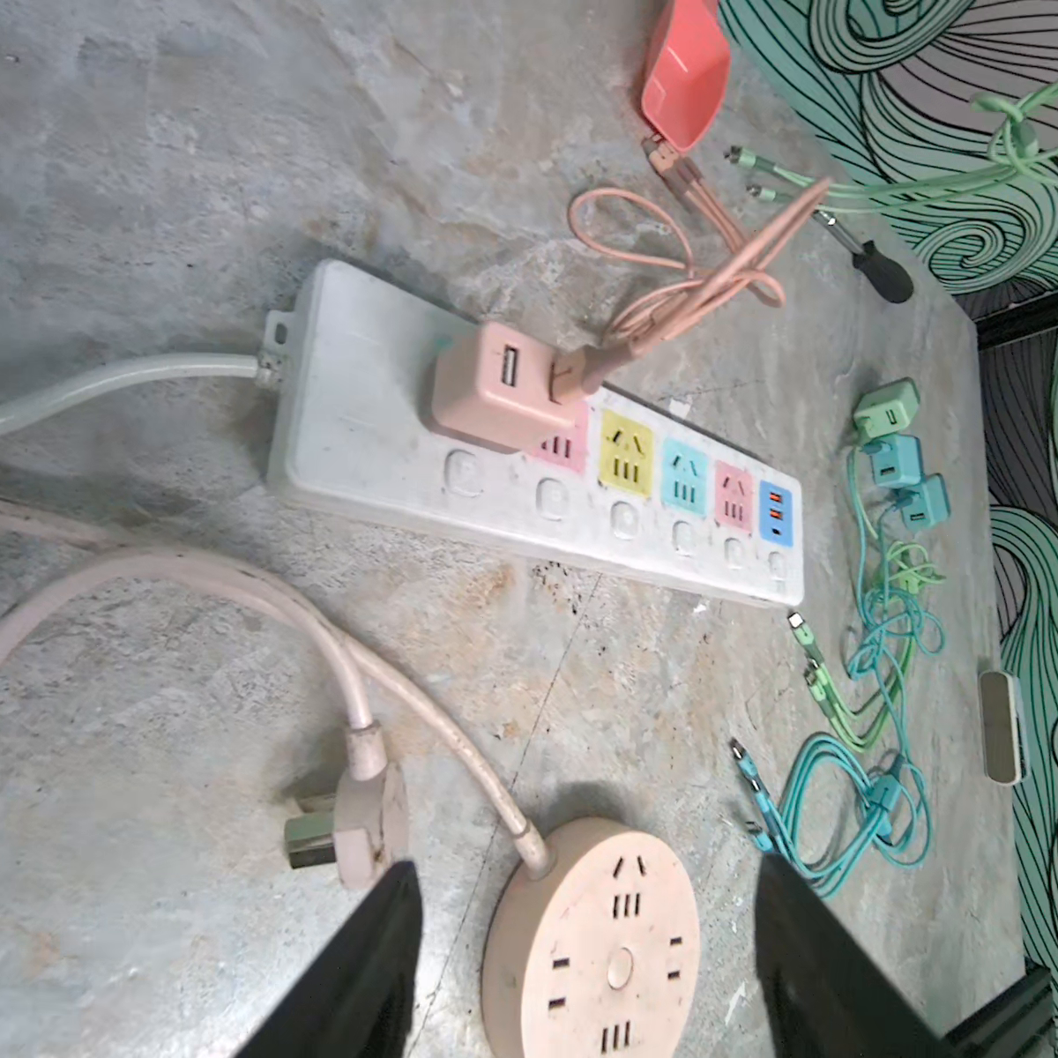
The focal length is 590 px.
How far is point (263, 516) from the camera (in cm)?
20.7
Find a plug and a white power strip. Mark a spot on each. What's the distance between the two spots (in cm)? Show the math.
Plug: pixel (494, 406), depth ≈ 18.9 cm
White power strip: pixel (641, 501), depth ≈ 28.6 cm
Difference in the image plane ≈ 5.9 cm
Depth difference = 28.6 − 18.9 = 9.7 cm
Total distance = √(difference in the image plane² + depth difference²) = √(5.9² + 9.7²) = 11.4 cm
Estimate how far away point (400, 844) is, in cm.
19.9
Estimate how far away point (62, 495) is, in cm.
17.3
